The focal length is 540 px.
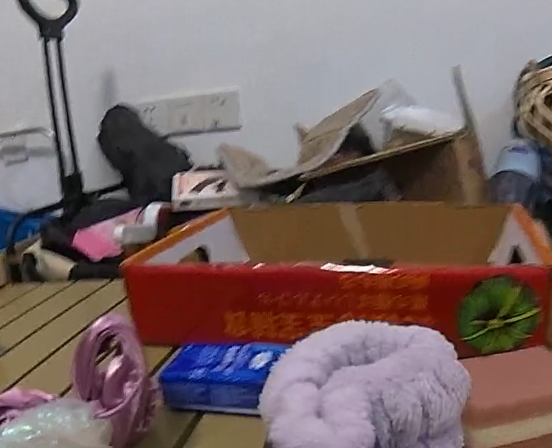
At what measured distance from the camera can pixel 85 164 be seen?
4.288ft

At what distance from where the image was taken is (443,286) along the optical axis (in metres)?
0.352

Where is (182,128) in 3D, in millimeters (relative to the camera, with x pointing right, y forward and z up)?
(-218, 1234, 229)

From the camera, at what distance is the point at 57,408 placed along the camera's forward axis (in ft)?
0.764

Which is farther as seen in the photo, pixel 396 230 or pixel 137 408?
pixel 396 230

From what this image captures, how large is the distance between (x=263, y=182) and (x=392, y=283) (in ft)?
1.306

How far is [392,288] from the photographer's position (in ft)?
1.192

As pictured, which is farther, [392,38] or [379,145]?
[392,38]

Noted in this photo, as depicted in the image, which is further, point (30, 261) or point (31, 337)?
point (30, 261)

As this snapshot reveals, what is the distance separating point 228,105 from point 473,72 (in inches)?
21.26

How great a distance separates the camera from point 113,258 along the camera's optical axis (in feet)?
2.595

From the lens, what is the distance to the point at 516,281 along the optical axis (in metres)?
0.337

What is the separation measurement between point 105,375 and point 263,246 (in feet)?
1.236

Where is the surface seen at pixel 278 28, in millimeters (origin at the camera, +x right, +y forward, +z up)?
(-1, 1141, 440)

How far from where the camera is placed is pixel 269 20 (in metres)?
1.142

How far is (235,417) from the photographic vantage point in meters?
0.318

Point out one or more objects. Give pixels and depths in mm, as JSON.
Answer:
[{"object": "fluffy lilac cloth", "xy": [364, 399], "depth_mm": 129}, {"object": "red cardboard box", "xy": [343, 302], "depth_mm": 378}, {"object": "blue tissue pack", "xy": [217, 374], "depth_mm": 320}]

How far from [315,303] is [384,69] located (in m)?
0.846
